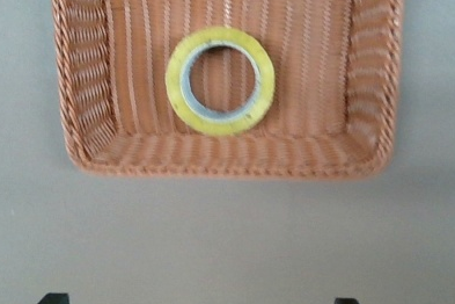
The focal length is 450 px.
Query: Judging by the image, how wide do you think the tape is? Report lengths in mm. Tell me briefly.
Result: 112 mm
